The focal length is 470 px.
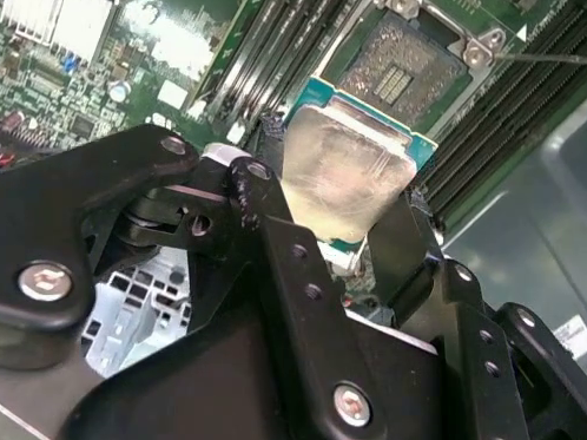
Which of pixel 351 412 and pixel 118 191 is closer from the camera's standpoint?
pixel 351 412

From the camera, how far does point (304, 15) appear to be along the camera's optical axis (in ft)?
0.719

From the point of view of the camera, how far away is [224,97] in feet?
0.798

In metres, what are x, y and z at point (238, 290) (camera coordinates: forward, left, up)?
(0.093, 0.011, -0.014)

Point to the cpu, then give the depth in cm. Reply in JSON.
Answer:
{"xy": [344, 166], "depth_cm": 14.2}

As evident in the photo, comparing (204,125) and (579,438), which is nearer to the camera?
(579,438)

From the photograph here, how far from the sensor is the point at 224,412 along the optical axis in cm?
6.1

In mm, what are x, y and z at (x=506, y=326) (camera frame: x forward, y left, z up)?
(108, -50, -25)

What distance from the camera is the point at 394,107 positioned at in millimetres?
245

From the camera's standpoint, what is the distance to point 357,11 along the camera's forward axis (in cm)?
21.8

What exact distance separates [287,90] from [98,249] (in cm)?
17.3

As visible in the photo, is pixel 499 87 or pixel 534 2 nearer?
pixel 534 2

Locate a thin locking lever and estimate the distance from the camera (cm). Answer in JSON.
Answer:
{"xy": [554, 59], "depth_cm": 22.7}

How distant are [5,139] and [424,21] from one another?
0.774ft

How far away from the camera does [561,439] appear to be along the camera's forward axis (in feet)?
0.299

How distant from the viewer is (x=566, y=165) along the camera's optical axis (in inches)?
9.39

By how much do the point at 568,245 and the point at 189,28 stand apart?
20.9 centimetres

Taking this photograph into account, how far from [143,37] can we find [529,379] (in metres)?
0.221

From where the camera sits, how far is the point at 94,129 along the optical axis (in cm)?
26.5
